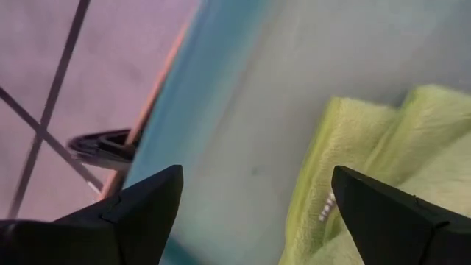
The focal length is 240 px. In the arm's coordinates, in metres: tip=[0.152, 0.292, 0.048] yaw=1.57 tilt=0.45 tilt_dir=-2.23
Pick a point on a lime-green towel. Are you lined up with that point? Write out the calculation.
Lime-green towel: pixel (366, 153)
Spot straight below the gripper: (284, 155)
Gap right in the image ~ 0.049 m
Gap up in the image ~ 0.007 m
Image right, in the arm's axes = (cos(yaw), sin(yaw)) = (cos(1.57), sin(1.57)) = (0.001, 1.000)
Image up, in the arm's axes = (-sin(yaw), cos(yaw)) = (-1.000, 0.001)
Move = gap right * image right + gap up * image up = 0.049 * (0.001, 1.000) + 0.007 * (-1.000, 0.001) = (-0.007, 0.049) m
Target = tip + move = (0.152, 0.292) + (-0.007, 0.049) = (0.145, 0.341) m
Length of the move = sqrt((-0.007)**2 + 0.049**2) = 0.049 m
Lined up (within 0.02 m)? 0.049 >= 0.02, so no
